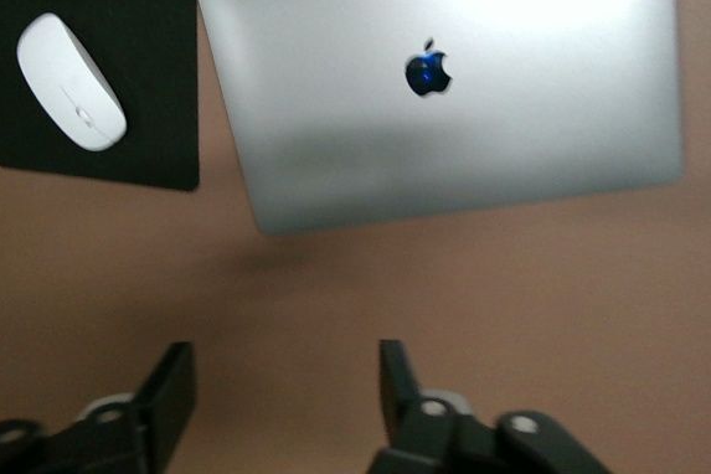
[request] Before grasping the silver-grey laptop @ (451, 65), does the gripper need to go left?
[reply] no
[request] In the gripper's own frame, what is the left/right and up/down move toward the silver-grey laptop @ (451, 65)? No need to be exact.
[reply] It's 10 cm right and 13 cm up in the gripper's frame.
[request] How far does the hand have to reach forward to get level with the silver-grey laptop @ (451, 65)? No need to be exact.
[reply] The silver-grey laptop @ (451, 65): 17 cm.
